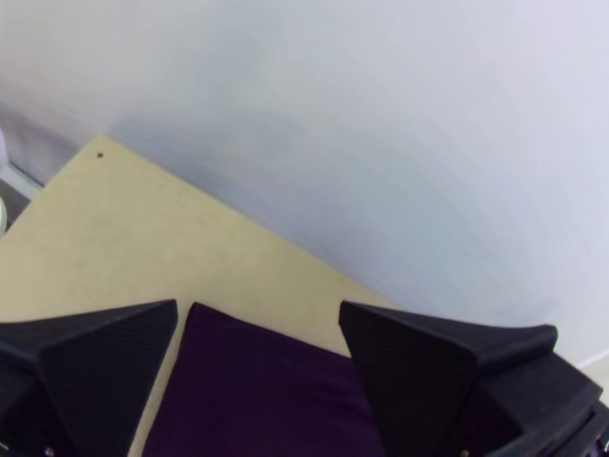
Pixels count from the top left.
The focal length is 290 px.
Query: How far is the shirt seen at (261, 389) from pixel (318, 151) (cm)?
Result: 25.2
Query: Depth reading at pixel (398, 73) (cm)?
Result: 23.4
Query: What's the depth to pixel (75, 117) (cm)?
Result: 31.1
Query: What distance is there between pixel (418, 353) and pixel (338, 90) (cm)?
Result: 25.3
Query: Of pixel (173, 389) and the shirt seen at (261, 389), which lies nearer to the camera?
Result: pixel (173, 389)
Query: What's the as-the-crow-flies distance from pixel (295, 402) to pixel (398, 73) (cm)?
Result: 32.0
